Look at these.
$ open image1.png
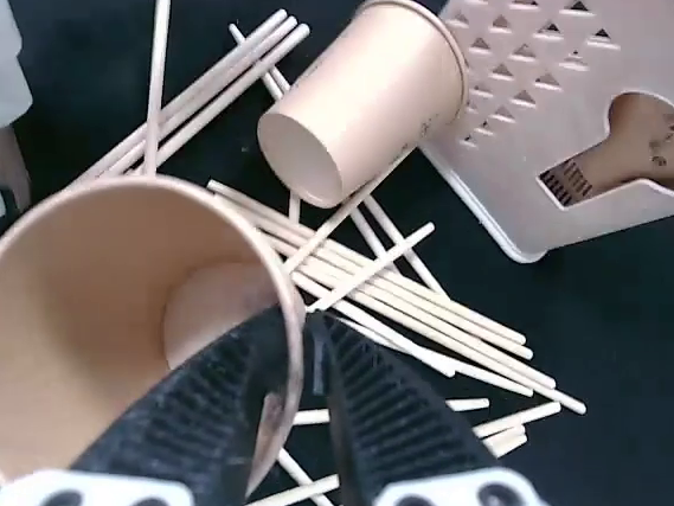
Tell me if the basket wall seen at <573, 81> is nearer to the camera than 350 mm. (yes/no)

yes

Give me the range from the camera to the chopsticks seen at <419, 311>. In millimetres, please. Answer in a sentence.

From where the picture was taken, the chopsticks seen at <419, 311> are about 285 mm away.

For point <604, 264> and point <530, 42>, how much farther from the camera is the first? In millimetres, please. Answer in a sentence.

Measured from the camera, point <604, 264> sits behind point <530, 42> by 113 mm.

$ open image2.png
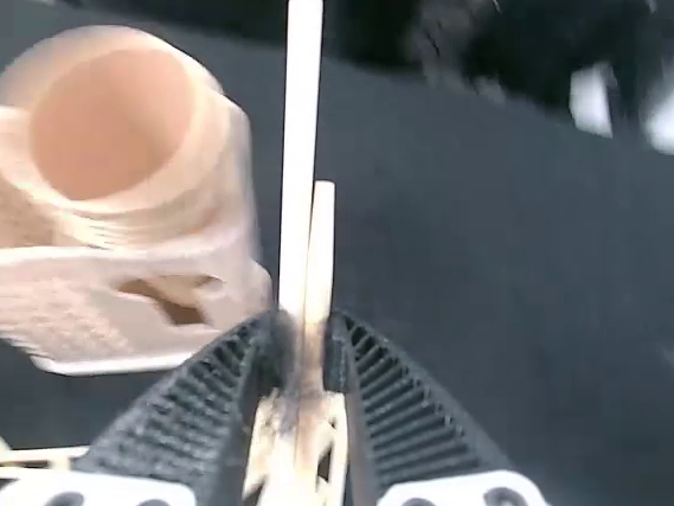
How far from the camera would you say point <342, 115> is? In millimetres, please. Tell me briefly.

Point <342, 115> lies at roughly 415 mm from the camera.

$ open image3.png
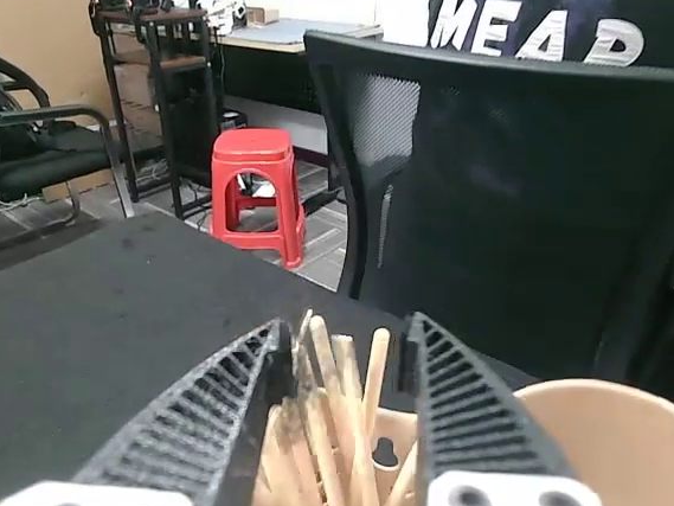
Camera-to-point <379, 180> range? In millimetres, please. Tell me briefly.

The camera's distance to point <379, 180> comes out to 675 mm.

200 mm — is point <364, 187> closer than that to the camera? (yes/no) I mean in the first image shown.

no

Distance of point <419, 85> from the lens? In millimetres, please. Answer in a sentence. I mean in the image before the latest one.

Judging by eye, point <419, 85> is 427 mm from the camera.

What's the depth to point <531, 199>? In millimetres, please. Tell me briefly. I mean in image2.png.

The scene depth at point <531, 199> is 390 mm.

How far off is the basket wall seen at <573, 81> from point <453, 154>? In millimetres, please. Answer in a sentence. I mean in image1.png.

The actual distance between point <453, 154> and the basket wall seen at <573, 81> is close to 89 mm.

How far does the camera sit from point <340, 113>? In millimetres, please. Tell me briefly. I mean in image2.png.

The camera sees point <340, 113> at a depth of 416 mm.

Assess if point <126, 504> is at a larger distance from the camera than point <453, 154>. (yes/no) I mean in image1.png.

no

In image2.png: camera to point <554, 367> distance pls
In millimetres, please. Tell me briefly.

The depth of point <554, 367> is 341 mm.

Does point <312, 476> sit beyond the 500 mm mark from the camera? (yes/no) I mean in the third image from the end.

no

